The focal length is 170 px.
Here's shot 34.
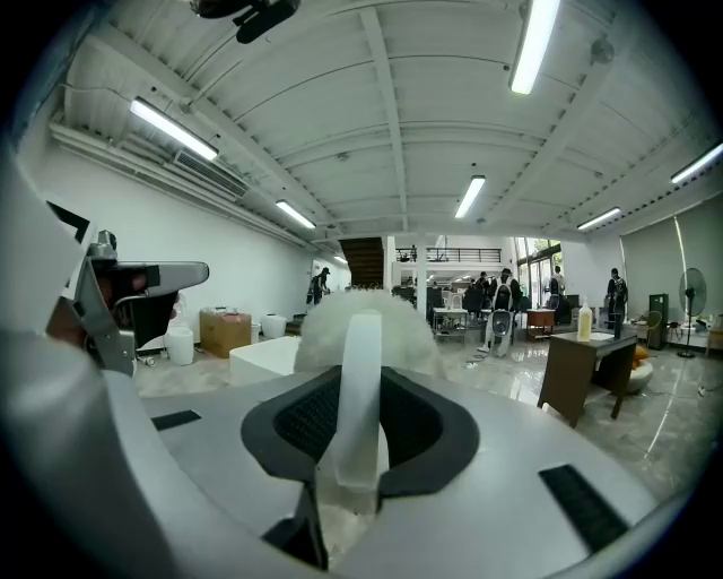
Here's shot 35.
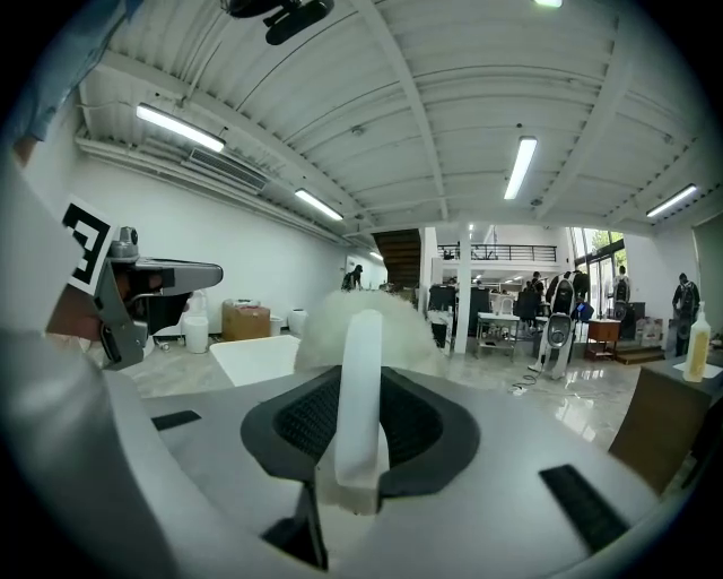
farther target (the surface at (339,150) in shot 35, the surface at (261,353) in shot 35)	the surface at (339,150) in shot 35
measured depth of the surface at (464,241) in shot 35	2.96 meters
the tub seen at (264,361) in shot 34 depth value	1.02 meters
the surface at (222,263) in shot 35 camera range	2.52 meters
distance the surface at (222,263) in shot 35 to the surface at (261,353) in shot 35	2.47 meters
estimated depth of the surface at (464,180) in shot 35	2.12 meters
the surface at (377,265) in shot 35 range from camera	6.00 meters
